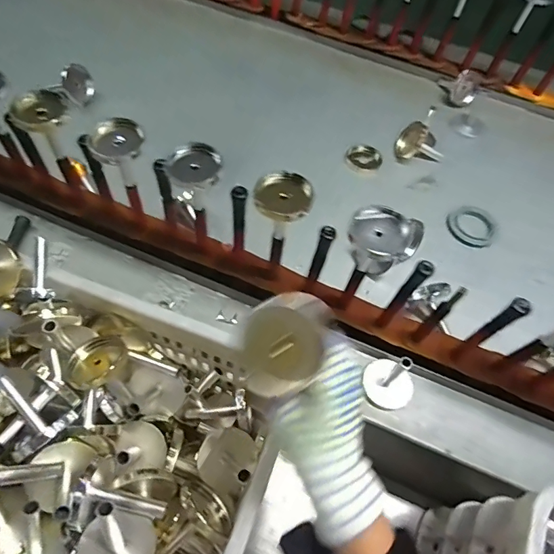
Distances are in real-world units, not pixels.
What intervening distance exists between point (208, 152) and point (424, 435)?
0.427 meters

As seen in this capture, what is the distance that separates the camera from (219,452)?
44.8 cm

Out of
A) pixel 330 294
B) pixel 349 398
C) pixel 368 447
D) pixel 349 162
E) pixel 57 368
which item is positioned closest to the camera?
pixel 349 398

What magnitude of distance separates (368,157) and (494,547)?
59.7 cm

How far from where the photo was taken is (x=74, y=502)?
1.133 feet

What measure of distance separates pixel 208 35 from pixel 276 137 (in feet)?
0.900

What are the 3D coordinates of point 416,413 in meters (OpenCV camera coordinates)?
(0.172, 0.169, 0.533)

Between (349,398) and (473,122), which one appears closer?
(349,398)

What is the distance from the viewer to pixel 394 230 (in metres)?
0.455

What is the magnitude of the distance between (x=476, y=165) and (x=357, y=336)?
463mm

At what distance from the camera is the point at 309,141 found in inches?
36.35

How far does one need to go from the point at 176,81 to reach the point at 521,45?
685mm

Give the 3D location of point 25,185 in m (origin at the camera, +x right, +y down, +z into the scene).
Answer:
(-0.404, -0.146, 0.682)

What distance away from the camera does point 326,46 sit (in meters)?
0.968

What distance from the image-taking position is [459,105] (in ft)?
2.889

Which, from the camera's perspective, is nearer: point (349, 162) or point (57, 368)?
point (57, 368)

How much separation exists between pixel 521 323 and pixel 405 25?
0.635m

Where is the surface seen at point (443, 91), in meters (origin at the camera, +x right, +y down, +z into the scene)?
(0.330, -0.368, 0.890)

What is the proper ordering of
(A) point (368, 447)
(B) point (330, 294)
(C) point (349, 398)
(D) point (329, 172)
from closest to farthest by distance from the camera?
1. (C) point (349, 398)
2. (B) point (330, 294)
3. (A) point (368, 447)
4. (D) point (329, 172)

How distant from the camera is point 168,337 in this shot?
494mm

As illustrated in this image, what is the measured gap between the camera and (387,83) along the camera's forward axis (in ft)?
3.008

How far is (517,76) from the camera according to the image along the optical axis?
875 mm

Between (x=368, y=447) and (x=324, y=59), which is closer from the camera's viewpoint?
(x=368, y=447)
